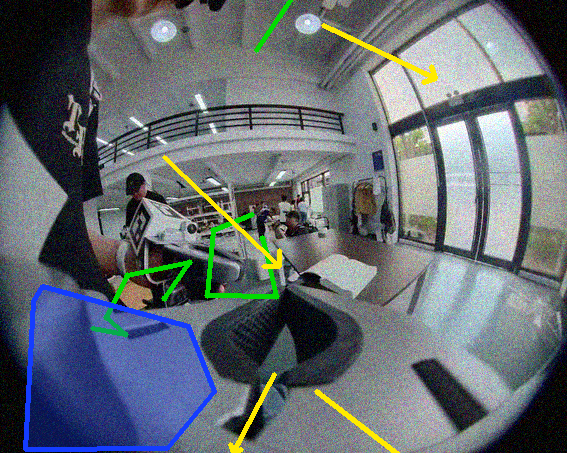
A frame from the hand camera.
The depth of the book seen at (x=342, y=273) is 0.6 m.
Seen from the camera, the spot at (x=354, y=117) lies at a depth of 2.9 m.
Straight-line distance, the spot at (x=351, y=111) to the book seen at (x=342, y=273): 4.5 m.
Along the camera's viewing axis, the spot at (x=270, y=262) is 2.1 m out.
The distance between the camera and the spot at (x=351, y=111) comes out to 2.9 m.
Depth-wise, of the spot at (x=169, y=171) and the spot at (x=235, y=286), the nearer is the spot at (x=235, y=286).
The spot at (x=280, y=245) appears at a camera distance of 1.3 m.
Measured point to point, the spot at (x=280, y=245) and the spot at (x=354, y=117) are 4.1 m apart.
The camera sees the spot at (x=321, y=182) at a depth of 5.5 m.
